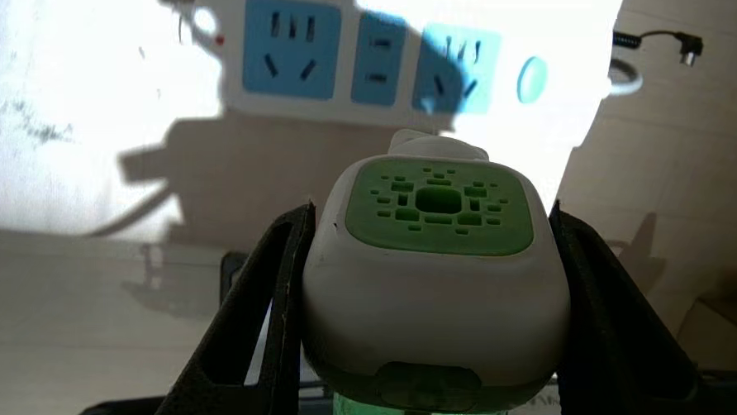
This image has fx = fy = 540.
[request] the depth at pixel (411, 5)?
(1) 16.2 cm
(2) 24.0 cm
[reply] (2) 24.0 cm
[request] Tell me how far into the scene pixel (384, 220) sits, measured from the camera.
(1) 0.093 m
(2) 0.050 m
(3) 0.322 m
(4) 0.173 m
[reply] (1) 0.093 m
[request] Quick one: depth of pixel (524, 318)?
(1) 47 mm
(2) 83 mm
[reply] (2) 83 mm
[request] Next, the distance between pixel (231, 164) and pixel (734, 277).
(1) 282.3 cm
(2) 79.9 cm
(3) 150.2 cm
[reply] (3) 150.2 cm
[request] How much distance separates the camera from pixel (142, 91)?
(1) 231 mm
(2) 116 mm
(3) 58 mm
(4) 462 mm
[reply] (1) 231 mm
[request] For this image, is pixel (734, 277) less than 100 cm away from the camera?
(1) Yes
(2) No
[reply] (2) No
